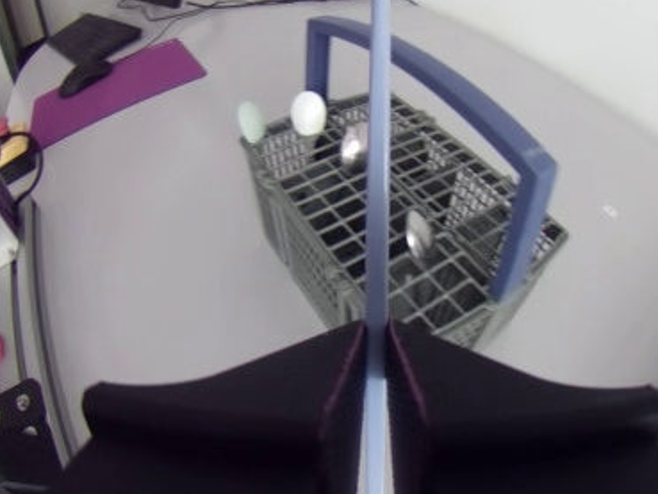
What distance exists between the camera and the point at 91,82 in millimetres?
650

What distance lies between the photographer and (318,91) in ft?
1.024

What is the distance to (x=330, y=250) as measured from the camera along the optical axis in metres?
0.238

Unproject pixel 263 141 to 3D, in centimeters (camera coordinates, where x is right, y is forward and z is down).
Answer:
(-5.3, 31.1, -8.2)

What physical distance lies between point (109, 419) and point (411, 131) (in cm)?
30.7

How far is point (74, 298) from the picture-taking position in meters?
0.362

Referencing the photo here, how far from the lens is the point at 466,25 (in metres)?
0.776

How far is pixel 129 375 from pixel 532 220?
33.1cm

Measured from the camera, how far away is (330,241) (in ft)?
0.830

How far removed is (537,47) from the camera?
2.152 ft

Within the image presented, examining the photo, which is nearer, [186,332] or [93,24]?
[186,332]

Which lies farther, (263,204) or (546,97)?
(546,97)

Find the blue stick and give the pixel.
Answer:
[377, 136]

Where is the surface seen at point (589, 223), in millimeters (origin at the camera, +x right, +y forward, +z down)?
(299, 399, -24)

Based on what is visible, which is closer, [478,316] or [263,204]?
[478,316]

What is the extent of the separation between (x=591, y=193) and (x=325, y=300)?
37.3cm

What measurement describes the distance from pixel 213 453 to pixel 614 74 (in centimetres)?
78.6

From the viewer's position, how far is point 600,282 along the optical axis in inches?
13.74
